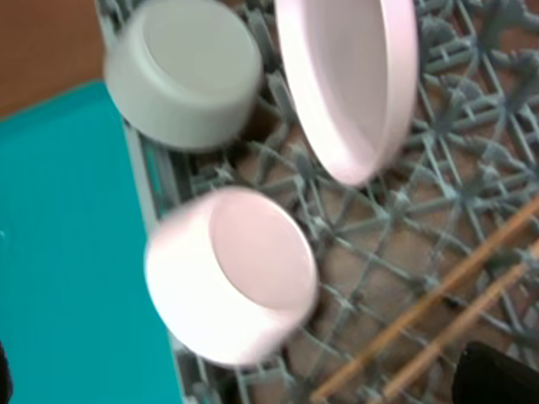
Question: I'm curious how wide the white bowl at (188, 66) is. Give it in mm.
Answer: approx. 106mm

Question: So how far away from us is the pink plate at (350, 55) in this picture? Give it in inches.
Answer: approx. 11.8in

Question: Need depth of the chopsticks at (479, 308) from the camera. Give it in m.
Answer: approx. 0.320m

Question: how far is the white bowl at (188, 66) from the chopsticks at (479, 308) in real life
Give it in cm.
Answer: approx. 26.1cm

